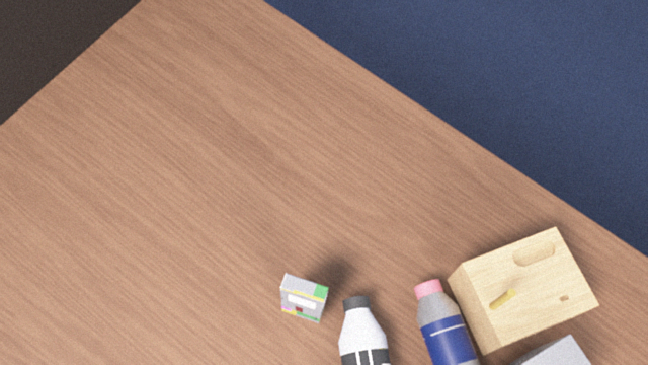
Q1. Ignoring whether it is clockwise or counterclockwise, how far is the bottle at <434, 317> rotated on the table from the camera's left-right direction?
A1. 73 deg

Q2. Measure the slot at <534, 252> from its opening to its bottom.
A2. 0.3 in

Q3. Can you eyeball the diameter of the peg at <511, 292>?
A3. 0.3 in

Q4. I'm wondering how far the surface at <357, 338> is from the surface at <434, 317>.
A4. 3.4 in

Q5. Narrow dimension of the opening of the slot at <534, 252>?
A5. 0.8 in

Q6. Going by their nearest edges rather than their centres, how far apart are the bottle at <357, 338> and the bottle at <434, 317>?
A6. 1.6 in

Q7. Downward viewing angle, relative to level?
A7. 67 deg

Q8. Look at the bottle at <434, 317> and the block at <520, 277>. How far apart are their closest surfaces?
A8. 0.4 in

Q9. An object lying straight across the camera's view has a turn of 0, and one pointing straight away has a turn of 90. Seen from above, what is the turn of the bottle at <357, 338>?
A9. 82 deg

